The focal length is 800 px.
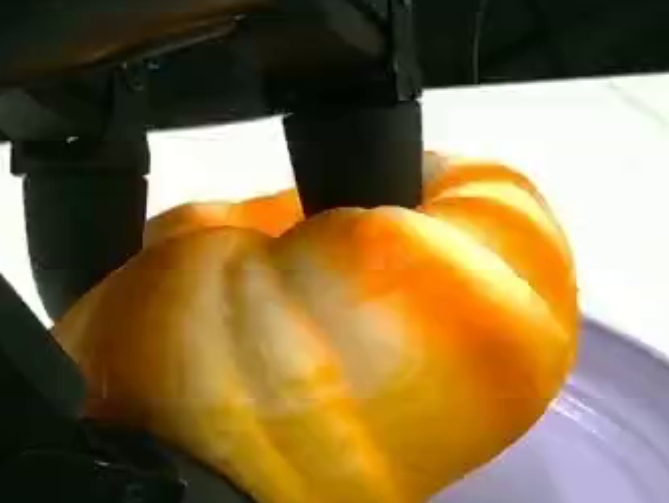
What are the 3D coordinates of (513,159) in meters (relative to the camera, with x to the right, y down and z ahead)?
(0.100, -0.052, 0.448)

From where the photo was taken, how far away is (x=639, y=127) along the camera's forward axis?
49.4cm

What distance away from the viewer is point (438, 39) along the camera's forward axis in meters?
0.751

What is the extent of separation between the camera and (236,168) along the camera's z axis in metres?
0.429

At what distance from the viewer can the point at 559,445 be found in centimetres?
25.6

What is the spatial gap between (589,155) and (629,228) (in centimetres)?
8.2

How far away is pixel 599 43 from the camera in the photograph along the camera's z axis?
783mm

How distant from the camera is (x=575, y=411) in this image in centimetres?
26.4

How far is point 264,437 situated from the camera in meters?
0.108

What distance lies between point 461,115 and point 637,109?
119mm

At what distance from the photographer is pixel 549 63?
78.5 cm

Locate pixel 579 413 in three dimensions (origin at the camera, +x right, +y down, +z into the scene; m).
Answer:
(0.079, 0.052, 0.263)

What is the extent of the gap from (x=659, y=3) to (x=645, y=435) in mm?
642

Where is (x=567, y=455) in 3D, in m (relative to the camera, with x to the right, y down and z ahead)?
(0.072, 0.064, 0.253)

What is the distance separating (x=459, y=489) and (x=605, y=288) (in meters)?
0.137

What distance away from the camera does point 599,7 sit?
2.507 ft
